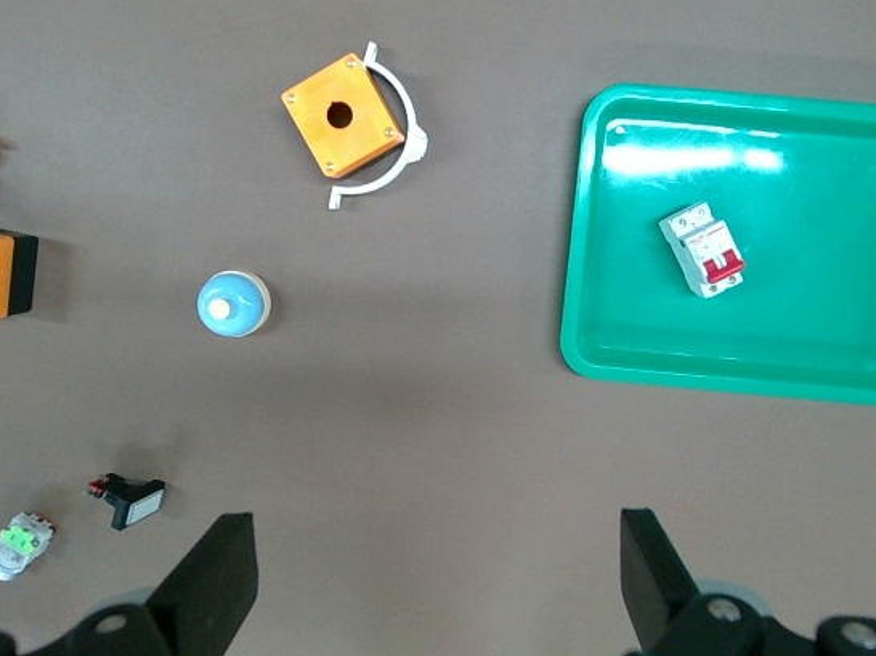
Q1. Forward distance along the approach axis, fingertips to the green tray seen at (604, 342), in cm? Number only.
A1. 42.4

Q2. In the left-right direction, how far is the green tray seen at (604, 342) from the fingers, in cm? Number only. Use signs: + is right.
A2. +13.4

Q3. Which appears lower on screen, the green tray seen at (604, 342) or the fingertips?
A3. the fingertips

